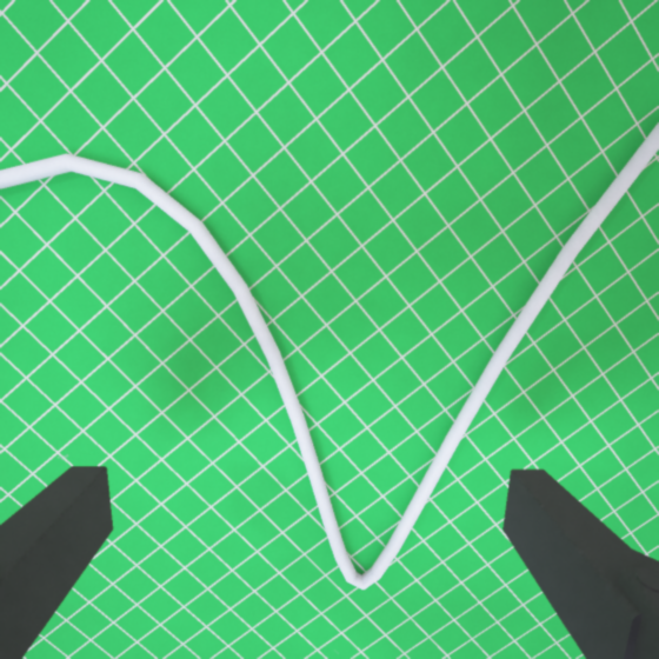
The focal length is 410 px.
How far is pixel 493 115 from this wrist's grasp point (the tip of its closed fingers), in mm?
118

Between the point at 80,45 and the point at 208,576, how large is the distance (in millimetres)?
173

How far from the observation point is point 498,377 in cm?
13.5

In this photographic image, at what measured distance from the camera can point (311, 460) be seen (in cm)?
13.4

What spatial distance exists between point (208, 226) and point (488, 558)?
0.152 meters

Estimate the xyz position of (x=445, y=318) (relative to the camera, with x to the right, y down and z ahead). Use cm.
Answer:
(3.7, -0.4, 13.0)

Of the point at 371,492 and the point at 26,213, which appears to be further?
the point at 371,492

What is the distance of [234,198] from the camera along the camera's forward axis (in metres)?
0.120

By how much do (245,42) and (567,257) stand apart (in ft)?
0.365

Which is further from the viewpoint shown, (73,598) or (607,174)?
(73,598)

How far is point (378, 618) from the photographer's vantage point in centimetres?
15.5

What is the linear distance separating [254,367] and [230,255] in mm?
36

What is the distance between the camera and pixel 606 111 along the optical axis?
11.8 centimetres

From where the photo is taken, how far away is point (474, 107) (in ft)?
0.384

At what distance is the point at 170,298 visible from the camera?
0.413 feet

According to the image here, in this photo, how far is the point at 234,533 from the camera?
0.145m

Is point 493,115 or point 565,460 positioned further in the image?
point 565,460

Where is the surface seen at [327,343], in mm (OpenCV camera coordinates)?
(-1, 4, 131)

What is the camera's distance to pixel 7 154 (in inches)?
4.54

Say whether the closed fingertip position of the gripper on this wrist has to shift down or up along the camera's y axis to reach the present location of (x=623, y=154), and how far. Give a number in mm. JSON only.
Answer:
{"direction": "up", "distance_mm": 96}

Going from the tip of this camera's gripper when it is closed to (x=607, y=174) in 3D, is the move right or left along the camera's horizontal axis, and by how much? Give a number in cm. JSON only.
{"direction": "right", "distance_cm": 8.8}

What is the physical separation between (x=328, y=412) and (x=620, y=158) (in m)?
0.118

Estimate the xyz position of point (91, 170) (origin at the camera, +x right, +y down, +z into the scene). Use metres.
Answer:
(-0.066, -0.044, 0.113)

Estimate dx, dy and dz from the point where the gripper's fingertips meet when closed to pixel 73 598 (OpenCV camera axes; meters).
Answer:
(-0.089, 0.054, 0.044)
